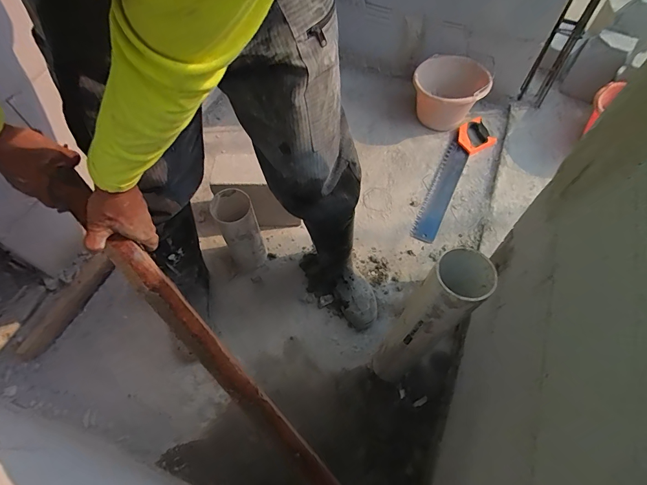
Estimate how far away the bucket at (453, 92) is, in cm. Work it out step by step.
Edge pixels: (412, 83), (493, 83)
Actual size ≈ 28.2 cm
Size in pixels = 493 − 412 = 81 px
Focal length ≈ 370 px
Distance from the camera = focal length × actual size ÷ size in pixels = 370 × 28.2 ÷ 81 = 128.8 cm
